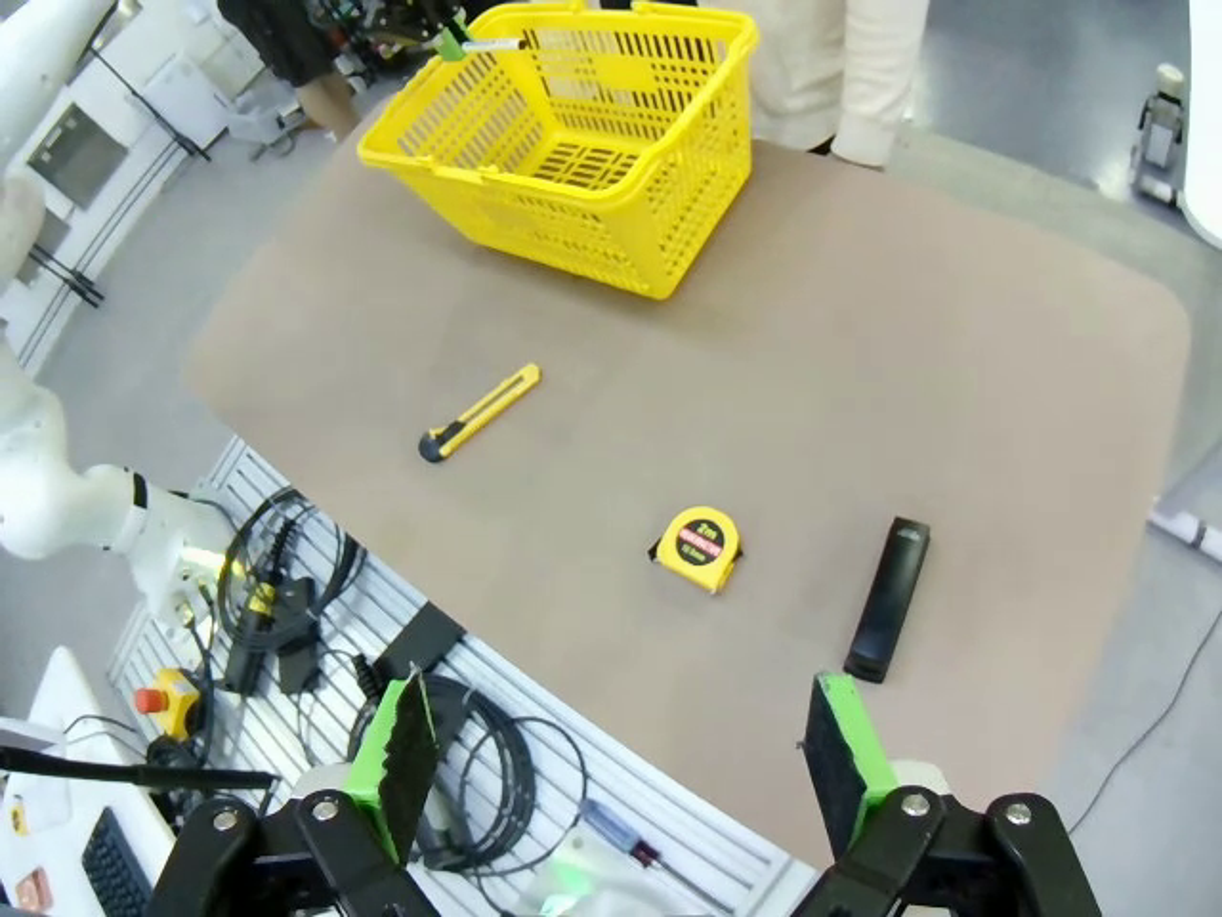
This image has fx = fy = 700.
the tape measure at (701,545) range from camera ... 53.4 cm
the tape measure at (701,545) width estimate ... 6.0 cm
